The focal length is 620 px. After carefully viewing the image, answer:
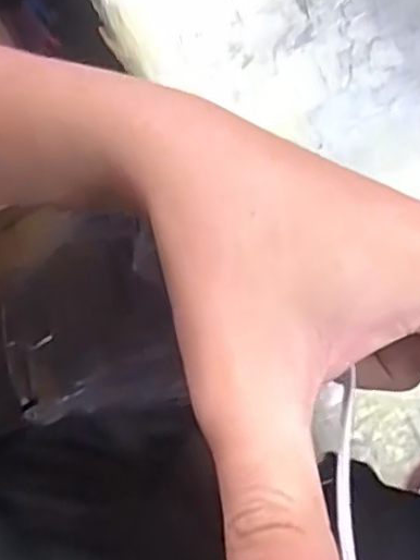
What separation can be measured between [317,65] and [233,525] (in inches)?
12.70

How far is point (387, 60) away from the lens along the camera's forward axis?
38.6cm

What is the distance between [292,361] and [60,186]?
11.4 centimetres

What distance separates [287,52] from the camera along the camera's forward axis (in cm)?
39.0

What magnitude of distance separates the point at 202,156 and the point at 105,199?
5.7cm

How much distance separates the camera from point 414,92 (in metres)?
0.381

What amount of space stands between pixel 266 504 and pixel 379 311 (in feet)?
0.155

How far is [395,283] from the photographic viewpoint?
14.0 cm

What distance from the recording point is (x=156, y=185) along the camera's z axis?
0.160 m

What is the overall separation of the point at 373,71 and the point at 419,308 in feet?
0.947

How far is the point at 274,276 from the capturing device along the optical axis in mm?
144

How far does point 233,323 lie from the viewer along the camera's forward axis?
14.3 cm

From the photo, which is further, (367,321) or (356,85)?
(356,85)

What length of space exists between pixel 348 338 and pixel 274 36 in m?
0.302

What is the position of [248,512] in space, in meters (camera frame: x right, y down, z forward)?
(0.008, 0.045, 0.131)

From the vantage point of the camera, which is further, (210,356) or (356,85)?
(356,85)

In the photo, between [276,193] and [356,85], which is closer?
[276,193]

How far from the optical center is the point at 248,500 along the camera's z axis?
131 millimetres

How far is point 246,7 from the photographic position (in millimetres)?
397

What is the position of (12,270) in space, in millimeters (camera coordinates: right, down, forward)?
(-230, -14, 746)

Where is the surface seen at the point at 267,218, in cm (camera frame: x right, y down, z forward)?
(1.4, -1.5, 14.9)
